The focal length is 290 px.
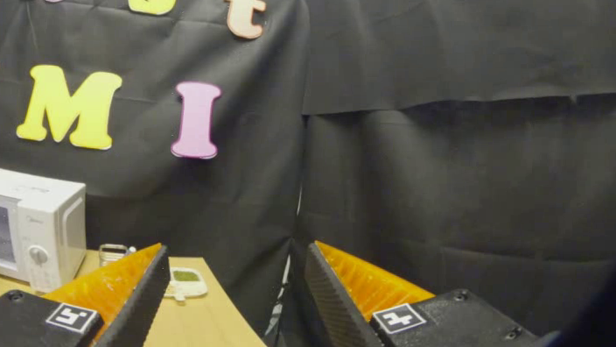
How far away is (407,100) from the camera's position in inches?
32.13

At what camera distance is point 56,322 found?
5.1 centimetres

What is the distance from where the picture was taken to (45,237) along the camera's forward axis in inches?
13.69

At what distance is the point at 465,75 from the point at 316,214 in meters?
0.75

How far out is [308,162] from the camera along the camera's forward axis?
1.12 meters

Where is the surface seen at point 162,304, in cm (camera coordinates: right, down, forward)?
(-30.2, 35.9, 52.1)

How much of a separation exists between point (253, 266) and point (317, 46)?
3.605 feet

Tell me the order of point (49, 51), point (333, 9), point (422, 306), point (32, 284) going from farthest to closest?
point (333, 9) → point (49, 51) → point (32, 284) → point (422, 306)

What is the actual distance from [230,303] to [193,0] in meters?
1.22

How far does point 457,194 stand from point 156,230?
0.98m

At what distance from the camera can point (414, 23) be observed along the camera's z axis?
0.77 m

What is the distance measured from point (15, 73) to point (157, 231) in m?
0.85

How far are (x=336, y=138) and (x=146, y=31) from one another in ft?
2.78

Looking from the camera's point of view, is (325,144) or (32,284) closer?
(32,284)

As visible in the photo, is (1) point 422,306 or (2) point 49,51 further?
(2) point 49,51

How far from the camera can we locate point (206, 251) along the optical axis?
1.00 meters

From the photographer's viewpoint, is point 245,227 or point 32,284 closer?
point 32,284

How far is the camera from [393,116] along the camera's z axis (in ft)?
2.83

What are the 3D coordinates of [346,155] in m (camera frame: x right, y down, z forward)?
(0.138, -0.069, 0.999)

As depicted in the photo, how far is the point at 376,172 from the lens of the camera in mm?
901

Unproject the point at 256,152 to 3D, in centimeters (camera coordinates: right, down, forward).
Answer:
(-19.6, -9.3, 106.3)

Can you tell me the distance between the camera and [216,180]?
1000 millimetres

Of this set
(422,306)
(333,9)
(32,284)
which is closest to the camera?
(422,306)
